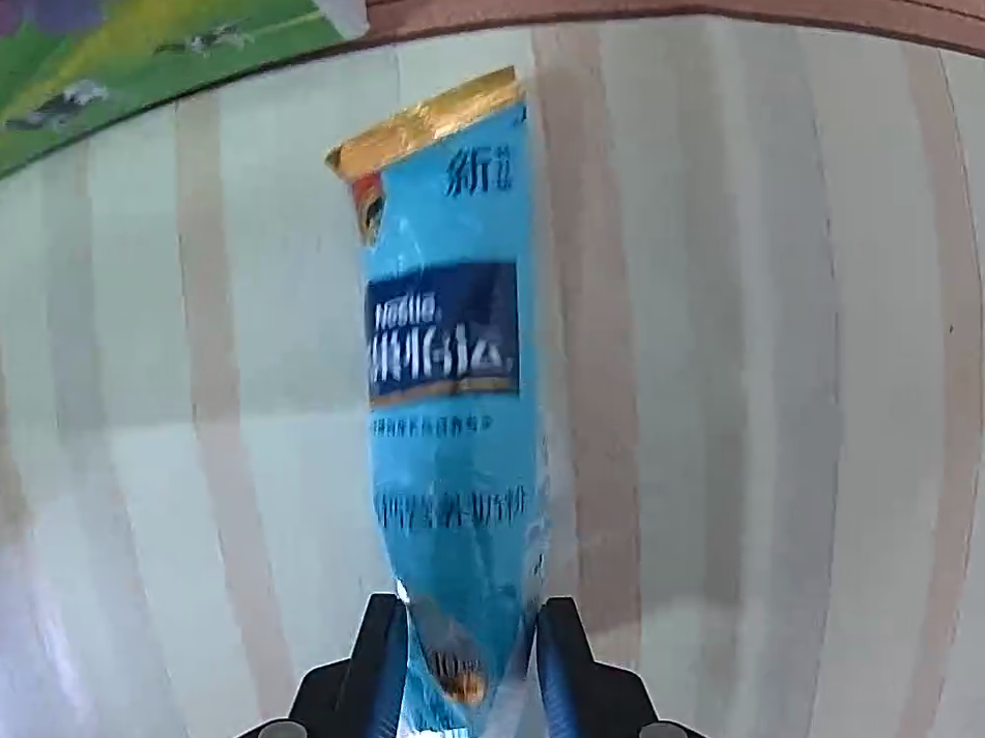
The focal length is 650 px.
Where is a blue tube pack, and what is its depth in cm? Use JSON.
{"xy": [441, 181], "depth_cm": 9.7}
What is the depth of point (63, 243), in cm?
11.1
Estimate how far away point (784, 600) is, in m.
0.104
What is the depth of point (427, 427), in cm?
10.2
